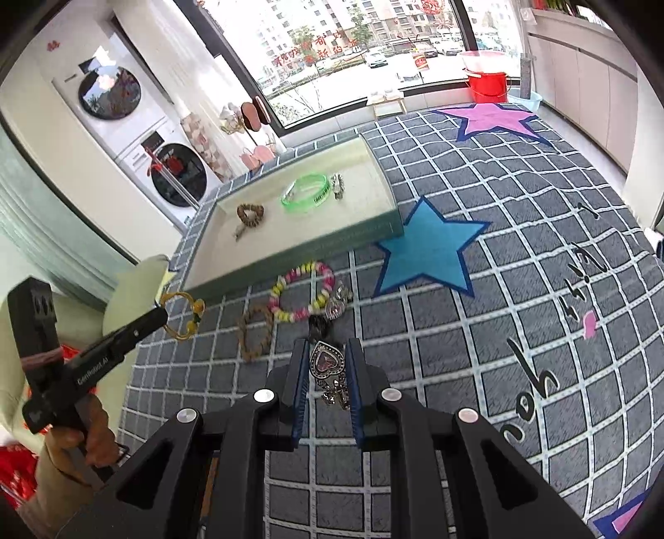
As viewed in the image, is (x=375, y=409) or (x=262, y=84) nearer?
(x=375, y=409)

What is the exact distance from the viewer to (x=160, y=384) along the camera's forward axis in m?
0.279

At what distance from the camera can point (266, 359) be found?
23.5cm

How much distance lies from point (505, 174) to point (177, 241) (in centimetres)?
130.0

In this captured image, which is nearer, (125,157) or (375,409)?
(375,409)

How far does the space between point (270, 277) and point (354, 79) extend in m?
2.015

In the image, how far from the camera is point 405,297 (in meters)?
0.211

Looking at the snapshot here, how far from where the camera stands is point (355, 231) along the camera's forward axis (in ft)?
0.788

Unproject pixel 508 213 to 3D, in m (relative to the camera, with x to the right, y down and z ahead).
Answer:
(0.188, -0.071, 0.204)

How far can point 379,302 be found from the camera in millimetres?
219

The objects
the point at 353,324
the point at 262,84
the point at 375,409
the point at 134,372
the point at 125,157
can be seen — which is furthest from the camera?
the point at 262,84

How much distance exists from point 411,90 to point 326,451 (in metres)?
2.129

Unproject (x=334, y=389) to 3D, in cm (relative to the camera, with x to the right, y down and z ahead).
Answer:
(0.4, 5.3, 11.8)

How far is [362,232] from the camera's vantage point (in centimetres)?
24.2

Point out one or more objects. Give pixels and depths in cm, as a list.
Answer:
- heart-shaped silver pendant [326,360]: 12.9 cm
- blue star [428,249]: 22.7 cm

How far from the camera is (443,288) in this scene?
0.199m

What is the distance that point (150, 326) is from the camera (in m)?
0.191

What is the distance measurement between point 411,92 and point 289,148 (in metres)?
1.130
